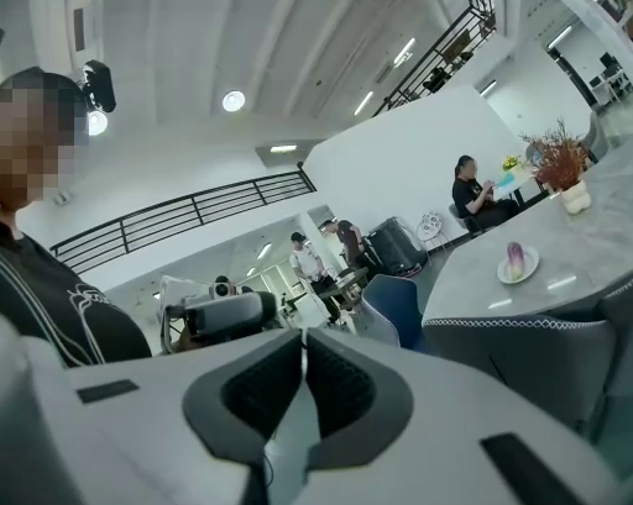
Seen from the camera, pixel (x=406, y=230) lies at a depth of 350.3 cm.
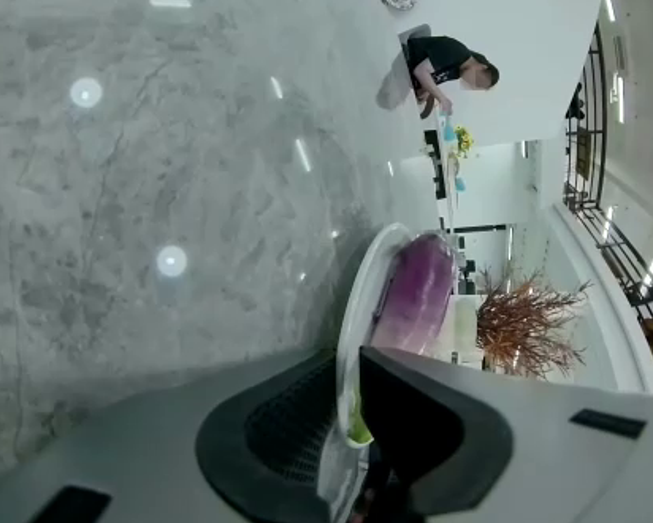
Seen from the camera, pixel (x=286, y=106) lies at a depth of 10.1 cm.
